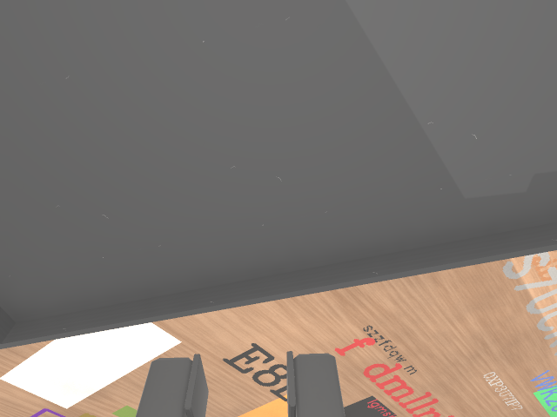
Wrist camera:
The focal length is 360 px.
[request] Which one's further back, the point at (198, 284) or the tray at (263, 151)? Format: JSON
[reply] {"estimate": "point at (198, 284)"}
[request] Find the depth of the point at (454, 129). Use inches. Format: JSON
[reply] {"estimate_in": 5.2}
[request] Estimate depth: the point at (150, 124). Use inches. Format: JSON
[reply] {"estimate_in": 5.0}
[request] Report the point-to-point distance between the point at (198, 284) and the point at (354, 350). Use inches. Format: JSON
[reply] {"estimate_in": 3.9}
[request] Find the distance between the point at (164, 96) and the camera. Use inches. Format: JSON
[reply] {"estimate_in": 4.8}
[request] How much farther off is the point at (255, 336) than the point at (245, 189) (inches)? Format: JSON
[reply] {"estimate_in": 2.2}
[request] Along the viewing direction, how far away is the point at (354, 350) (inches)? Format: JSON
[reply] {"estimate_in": 8.2}
